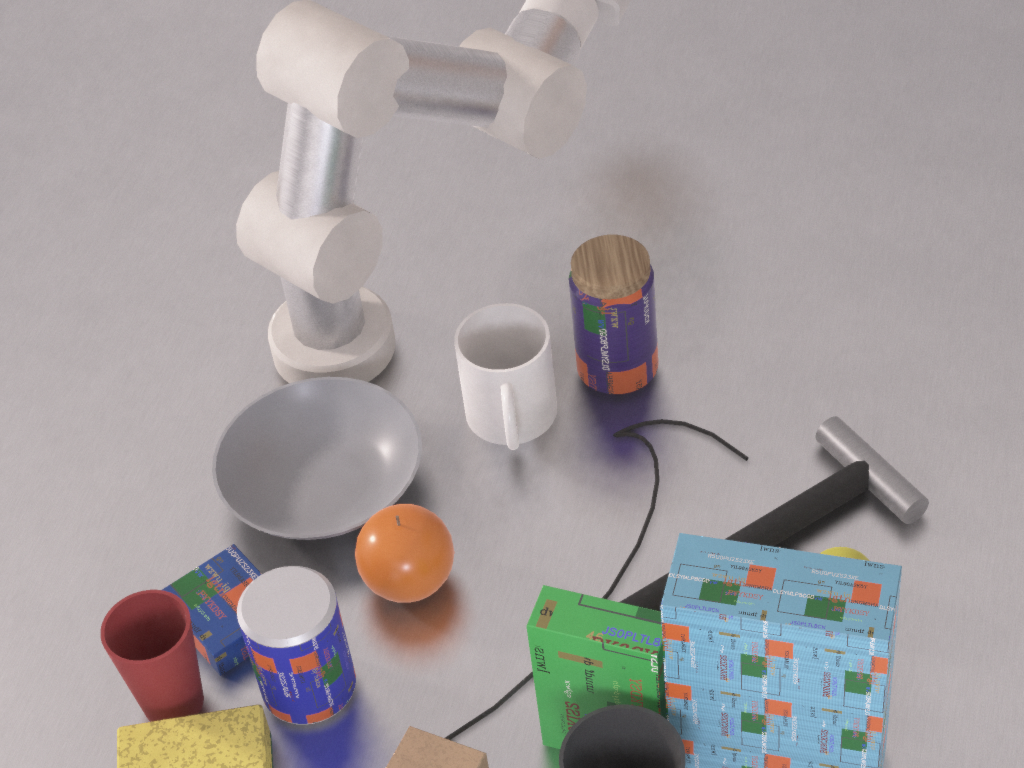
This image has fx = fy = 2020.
What's the camera's distance to the hammer at (821, 498)? In metres, please. Answer in JSON. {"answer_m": 1.6}
Along the viewing direction, how far away is the box at (592, 658)? In metres, please. Answer in JSON. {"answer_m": 1.4}
Estimate the distance that separates the box at (592, 658) and the hammer at (821, 498). In metres, please. Answer in JSON. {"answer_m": 0.3}
If I'm looking through this camera, how far away is pixel (589, 308)? In metres, please. Answer in JSON. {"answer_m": 1.7}
